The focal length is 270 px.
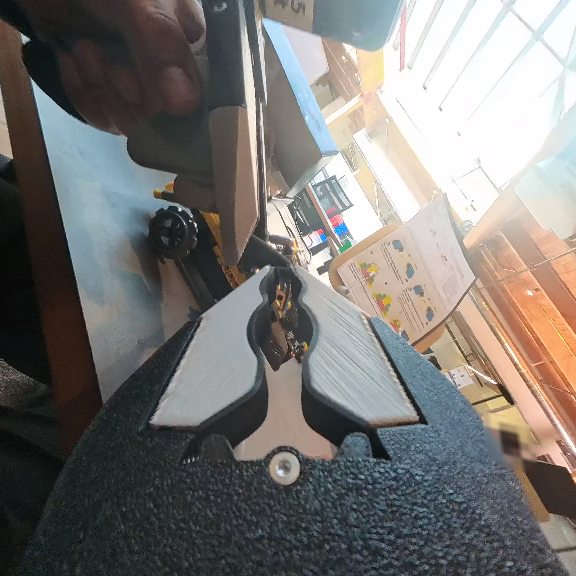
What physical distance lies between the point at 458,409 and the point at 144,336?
0.539 feet

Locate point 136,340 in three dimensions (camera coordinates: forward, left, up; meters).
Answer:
(0.159, 0.090, -0.031)

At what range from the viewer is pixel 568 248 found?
4081 millimetres

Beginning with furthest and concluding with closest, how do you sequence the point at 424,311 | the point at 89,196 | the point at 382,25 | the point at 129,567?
the point at 424,311
the point at 89,196
the point at 382,25
the point at 129,567

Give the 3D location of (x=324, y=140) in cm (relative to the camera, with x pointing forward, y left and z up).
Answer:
(42.7, -5.7, 22.8)

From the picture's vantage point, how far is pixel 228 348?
8.4 centimetres

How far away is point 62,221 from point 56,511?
15.8 centimetres

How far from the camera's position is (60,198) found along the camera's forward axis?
0.161 metres

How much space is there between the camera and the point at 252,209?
12.7 centimetres

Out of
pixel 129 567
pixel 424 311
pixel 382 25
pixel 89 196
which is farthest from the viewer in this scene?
pixel 424 311

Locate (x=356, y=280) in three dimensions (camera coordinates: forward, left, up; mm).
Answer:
(646, -162, 15)

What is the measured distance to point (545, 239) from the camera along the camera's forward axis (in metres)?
4.438

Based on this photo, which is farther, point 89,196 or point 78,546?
point 89,196

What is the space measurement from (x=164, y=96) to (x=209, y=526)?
0.152 meters

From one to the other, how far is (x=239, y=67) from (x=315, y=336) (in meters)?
0.109

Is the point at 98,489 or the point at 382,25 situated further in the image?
the point at 382,25

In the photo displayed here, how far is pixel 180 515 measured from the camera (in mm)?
44

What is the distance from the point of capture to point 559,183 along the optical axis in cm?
251.7

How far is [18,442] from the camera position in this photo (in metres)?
0.208

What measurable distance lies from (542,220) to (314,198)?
253.6 cm

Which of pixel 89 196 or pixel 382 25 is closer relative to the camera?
pixel 382 25

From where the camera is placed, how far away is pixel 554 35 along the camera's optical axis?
4.642m

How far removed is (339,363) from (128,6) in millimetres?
169
